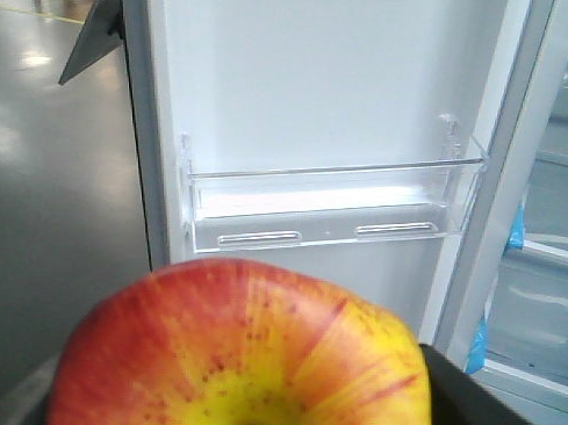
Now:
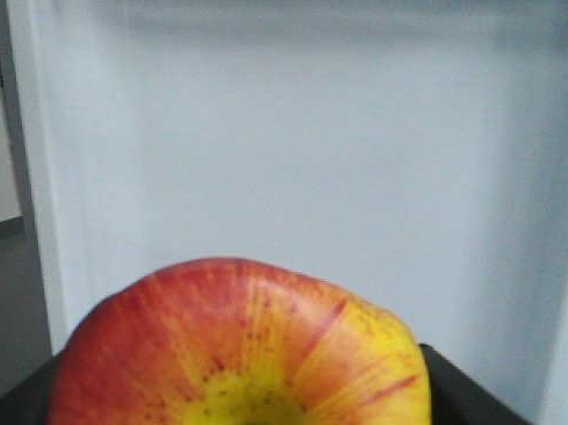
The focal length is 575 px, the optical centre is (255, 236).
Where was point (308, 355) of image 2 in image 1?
moved
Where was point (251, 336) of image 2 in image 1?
moved
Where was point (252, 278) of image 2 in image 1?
moved
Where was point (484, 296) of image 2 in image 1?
[453, 16]
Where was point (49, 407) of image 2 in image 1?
on the gripper
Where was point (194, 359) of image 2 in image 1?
moved
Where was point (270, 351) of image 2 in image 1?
moved
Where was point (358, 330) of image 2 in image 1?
moved
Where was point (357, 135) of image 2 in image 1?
out of view
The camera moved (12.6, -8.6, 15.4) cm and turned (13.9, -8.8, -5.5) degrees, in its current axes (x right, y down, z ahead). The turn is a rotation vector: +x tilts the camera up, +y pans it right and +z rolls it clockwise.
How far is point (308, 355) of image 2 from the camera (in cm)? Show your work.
Match in image 1: it moved, so can't triangulate
Depth: about 8.5 cm
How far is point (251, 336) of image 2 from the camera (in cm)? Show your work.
Match in image 1: it moved, so can't triangulate
Depth: about 8.5 cm
